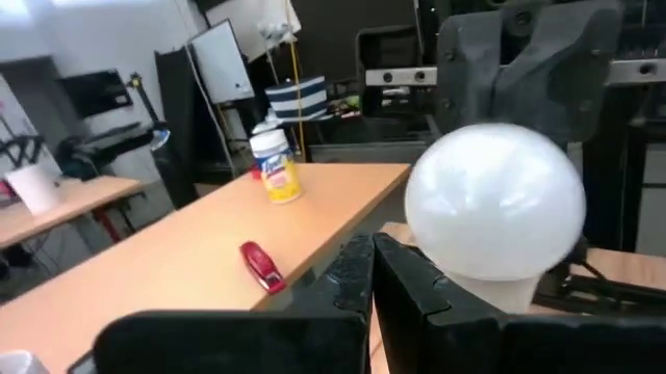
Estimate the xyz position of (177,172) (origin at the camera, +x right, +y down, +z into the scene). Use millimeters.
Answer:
(-698, -76, 1477)

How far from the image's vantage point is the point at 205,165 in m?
3.356

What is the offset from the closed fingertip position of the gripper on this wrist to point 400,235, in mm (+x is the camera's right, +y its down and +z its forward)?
(144, 89, 700)

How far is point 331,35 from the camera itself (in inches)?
98.66

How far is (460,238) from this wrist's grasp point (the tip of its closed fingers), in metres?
0.031

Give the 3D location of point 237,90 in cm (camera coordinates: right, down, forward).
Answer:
(-82.5, -83.5, 282.0)

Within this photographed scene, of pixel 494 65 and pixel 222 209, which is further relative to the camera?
pixel 222 209

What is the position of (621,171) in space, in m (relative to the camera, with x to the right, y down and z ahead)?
(0.553, -0.035, 0.644)

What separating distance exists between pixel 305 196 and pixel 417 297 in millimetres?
965

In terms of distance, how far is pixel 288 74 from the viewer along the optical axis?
2.792m

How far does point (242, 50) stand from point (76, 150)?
1472 mm

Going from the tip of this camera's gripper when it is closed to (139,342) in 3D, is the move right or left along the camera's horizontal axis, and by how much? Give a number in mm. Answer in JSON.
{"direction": "left", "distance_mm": 31}

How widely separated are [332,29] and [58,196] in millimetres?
2110

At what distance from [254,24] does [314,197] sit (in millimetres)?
2223

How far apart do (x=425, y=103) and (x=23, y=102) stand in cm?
352.4

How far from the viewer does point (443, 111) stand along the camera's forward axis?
190mm

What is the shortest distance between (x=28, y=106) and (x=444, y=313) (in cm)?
360.5

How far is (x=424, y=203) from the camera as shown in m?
0.116

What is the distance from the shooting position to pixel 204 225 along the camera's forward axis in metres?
1.015

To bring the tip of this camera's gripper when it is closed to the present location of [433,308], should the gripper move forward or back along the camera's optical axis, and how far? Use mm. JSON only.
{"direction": "back", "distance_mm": 50}

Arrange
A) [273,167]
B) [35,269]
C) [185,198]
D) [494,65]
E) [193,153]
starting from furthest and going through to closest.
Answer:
[193,153], [35,269], [185,198], [273,167], [494,65]

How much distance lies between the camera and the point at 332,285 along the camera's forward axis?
0.069m

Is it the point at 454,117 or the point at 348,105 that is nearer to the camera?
the point at 454,117

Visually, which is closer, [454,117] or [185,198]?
[454,117]

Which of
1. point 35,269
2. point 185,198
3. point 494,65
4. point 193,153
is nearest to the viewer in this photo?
point 494,65

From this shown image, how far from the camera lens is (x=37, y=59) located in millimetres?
2602

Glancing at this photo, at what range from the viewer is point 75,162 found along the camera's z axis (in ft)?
8.125
